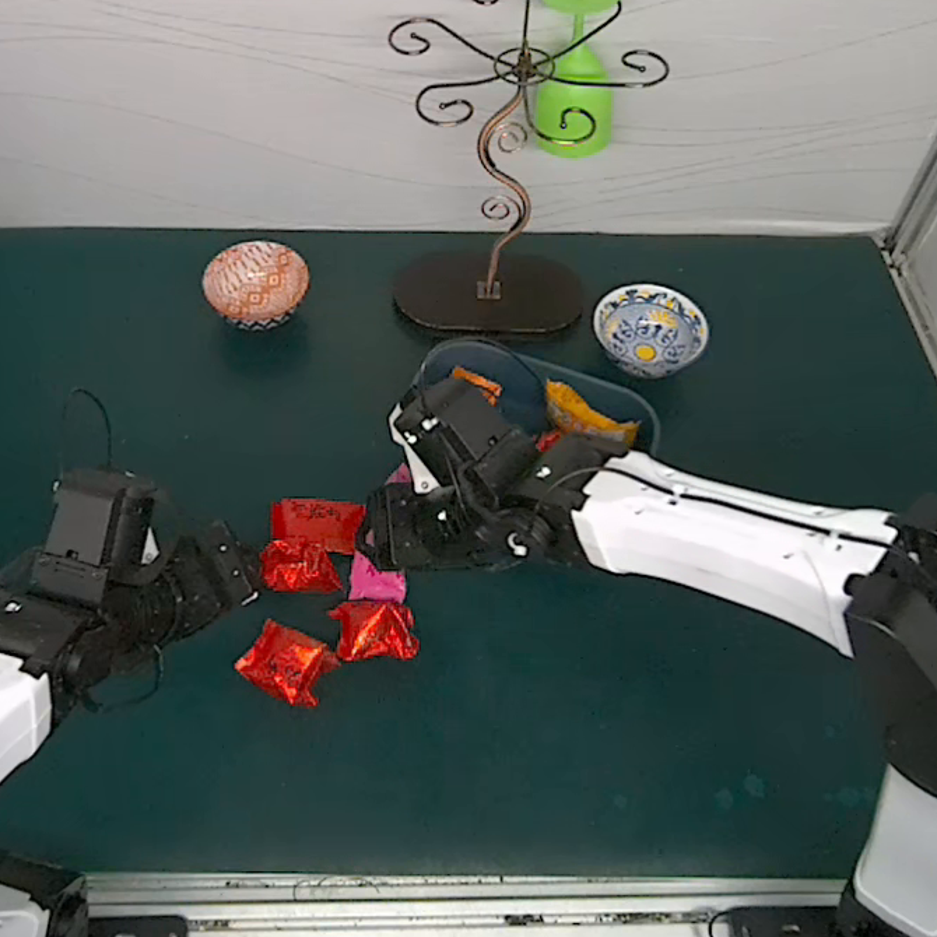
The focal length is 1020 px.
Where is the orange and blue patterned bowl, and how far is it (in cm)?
(255, 283), 117.7 cm
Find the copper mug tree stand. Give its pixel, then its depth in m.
(487, 292), 1.171 m
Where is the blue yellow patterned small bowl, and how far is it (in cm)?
(659, 330), 113.5 cm
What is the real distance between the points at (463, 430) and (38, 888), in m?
0.402
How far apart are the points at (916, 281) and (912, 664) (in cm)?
93.5
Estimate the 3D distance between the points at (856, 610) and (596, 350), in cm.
61.6
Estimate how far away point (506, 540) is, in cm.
65.3
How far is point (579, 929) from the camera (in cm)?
77.7
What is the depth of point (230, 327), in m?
1.119
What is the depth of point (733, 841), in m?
0.833
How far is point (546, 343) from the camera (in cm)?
113.4
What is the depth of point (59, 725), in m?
0.594
